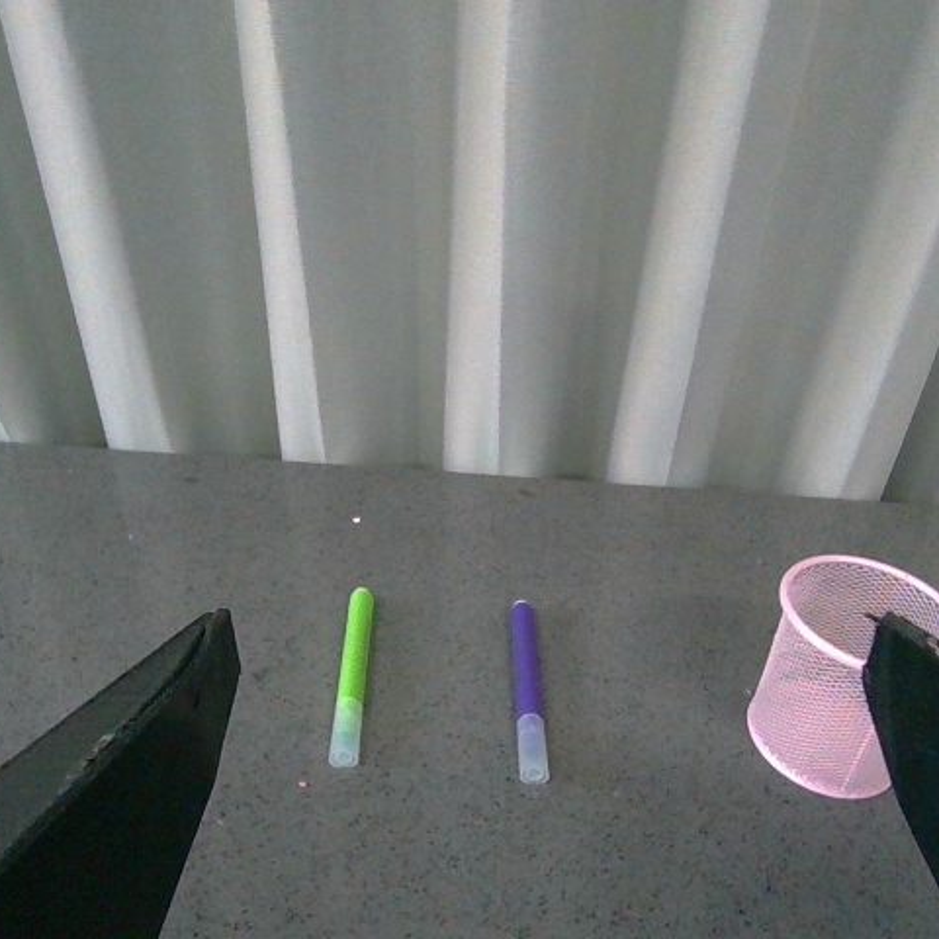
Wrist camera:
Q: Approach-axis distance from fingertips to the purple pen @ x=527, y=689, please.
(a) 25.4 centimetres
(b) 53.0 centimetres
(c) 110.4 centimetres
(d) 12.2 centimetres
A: (a) 25.4 centimetres
